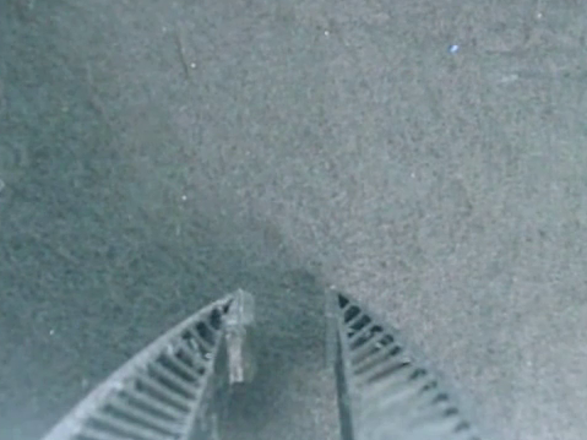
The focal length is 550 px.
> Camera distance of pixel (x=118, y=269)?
It's 138 millimetres away.
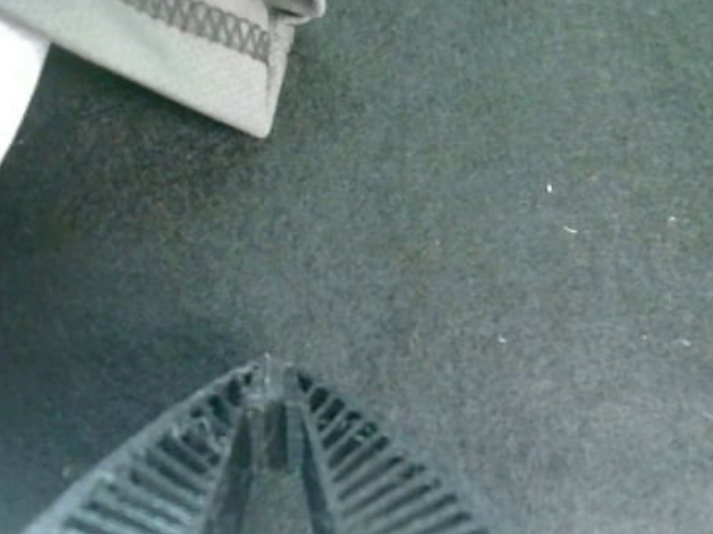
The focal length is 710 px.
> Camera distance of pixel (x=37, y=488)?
It's 130 millimetres away.
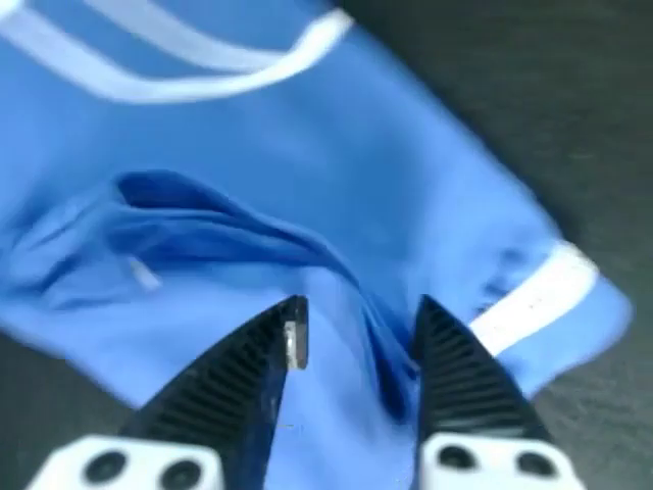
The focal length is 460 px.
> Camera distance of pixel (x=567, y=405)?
It's 178 millimetres away.
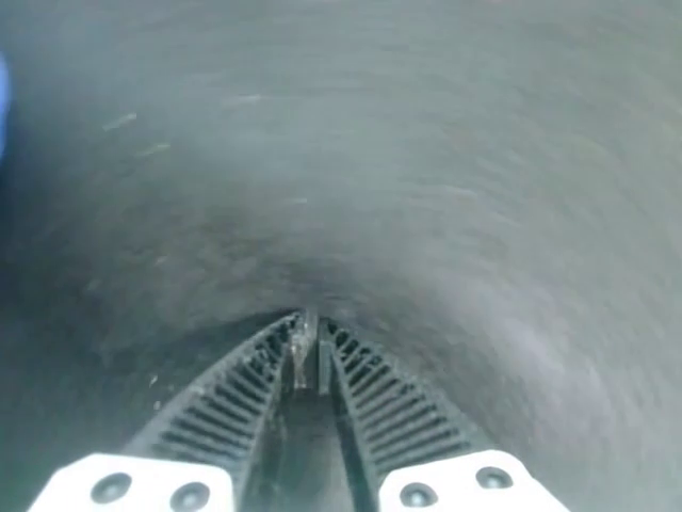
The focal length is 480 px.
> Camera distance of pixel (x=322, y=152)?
It's 122 millimetres away.
